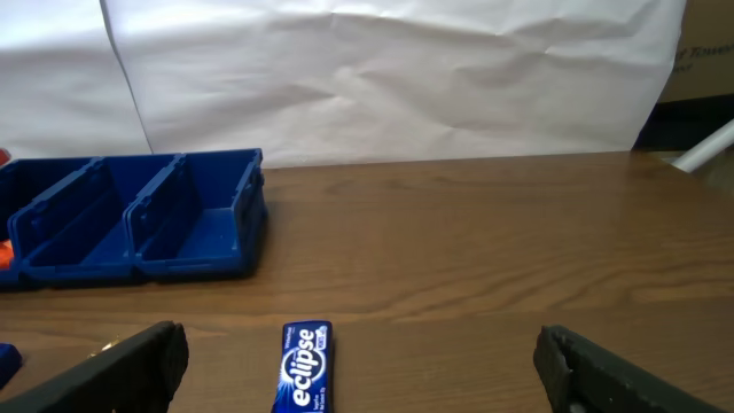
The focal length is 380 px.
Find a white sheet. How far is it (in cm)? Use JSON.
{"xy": [390, 79], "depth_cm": 55.5}
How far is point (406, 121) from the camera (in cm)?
59.1
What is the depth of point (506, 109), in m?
0.60
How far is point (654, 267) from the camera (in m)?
0.38
